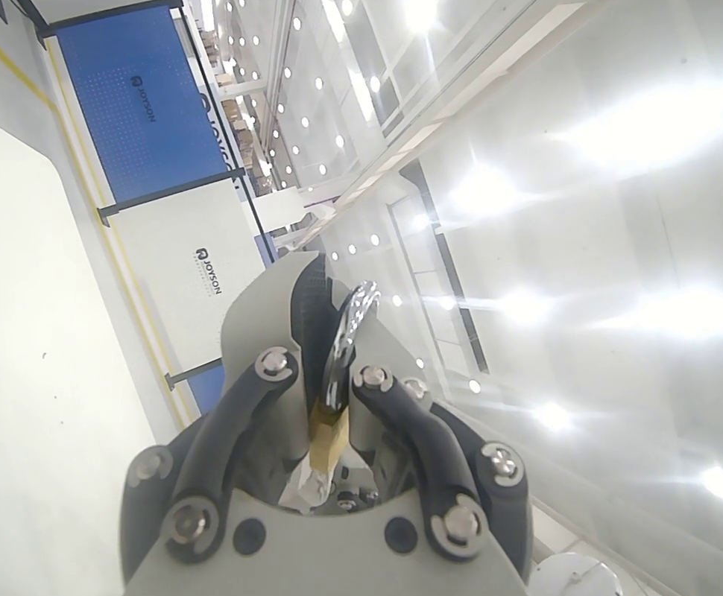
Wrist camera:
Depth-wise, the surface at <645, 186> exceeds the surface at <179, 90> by 5.2 ft.
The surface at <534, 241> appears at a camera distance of 18.1 ft.
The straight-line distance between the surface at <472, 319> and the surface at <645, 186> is 11.3 ft.
